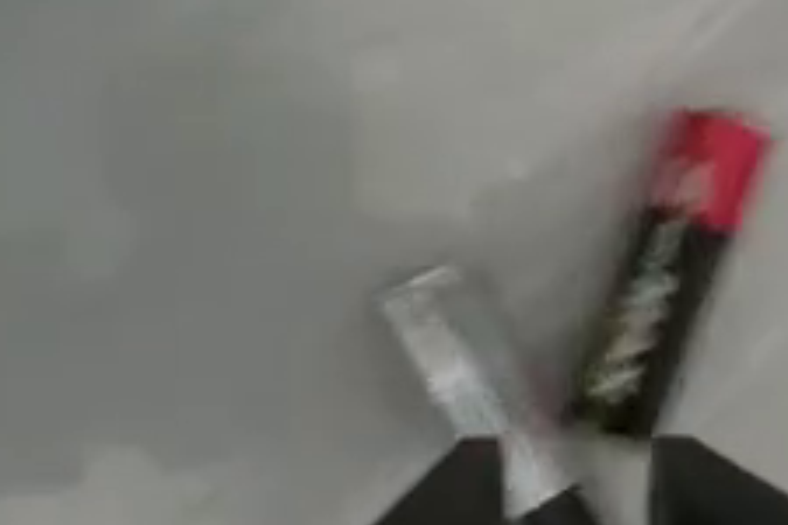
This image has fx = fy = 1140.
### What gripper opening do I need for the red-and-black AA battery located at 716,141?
0.5 in

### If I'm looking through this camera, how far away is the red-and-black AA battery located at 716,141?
6.5 in

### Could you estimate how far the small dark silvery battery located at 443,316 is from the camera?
6.8 in

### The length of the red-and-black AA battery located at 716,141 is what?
2.0 in

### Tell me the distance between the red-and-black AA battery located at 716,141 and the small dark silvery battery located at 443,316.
1.9 in

